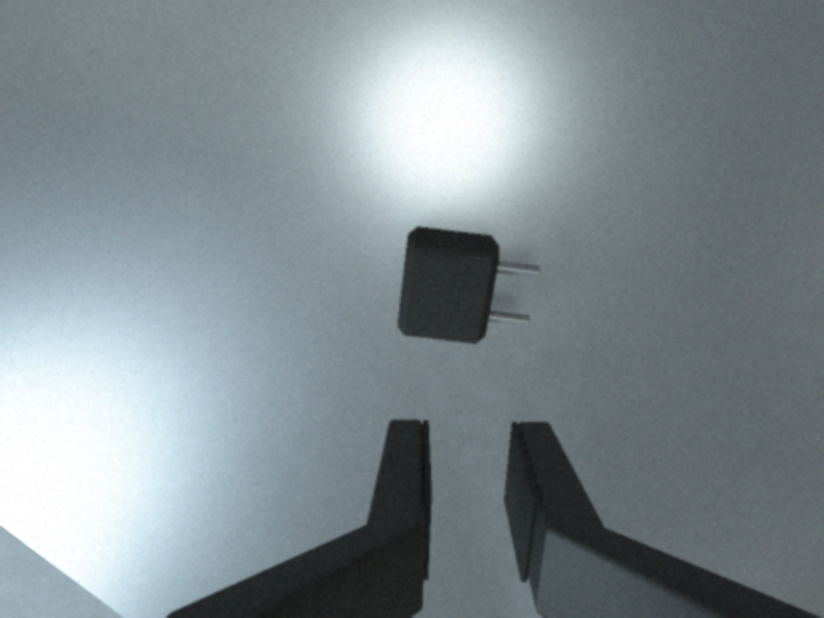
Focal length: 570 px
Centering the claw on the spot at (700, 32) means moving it 82 mm right and 71 mm up.
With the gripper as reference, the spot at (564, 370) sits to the right.
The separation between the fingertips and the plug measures 107 mm.
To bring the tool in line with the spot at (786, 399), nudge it right.
